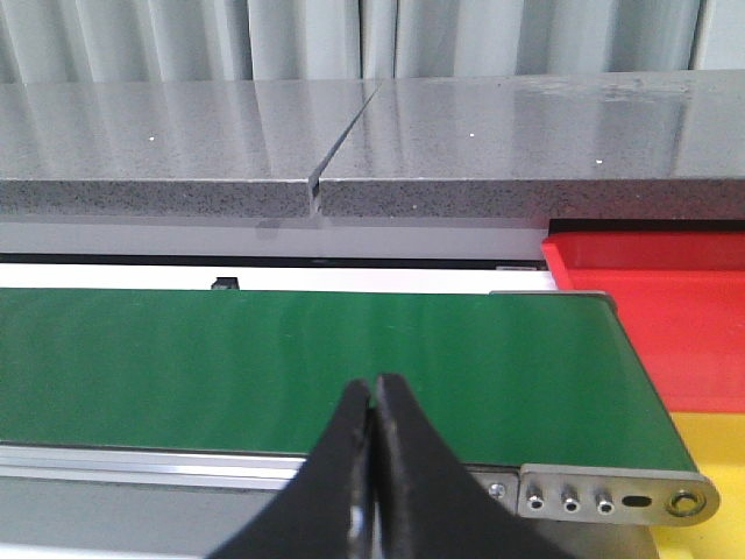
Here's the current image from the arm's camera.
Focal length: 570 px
the yellow tray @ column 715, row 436 distance from lens: 33.2 cm
the yellow tray in-plane fingertip correction: right 19.4 cm; down 13.7 cm
